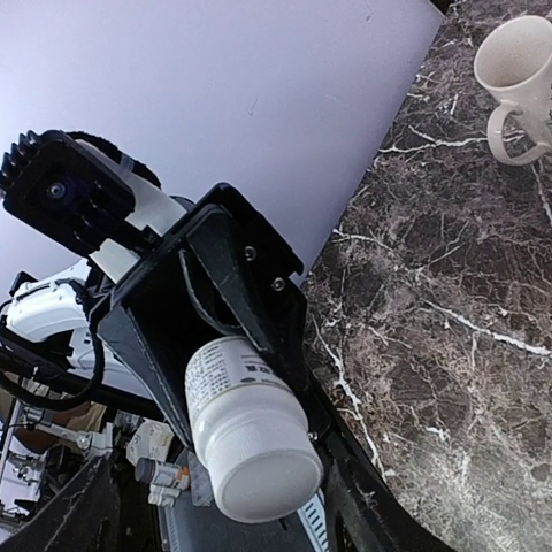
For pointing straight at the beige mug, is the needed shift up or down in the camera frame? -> Needs to go up.
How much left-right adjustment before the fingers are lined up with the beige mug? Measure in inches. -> 11.3in right, approximately.
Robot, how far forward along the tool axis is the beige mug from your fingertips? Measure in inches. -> 10.2in.
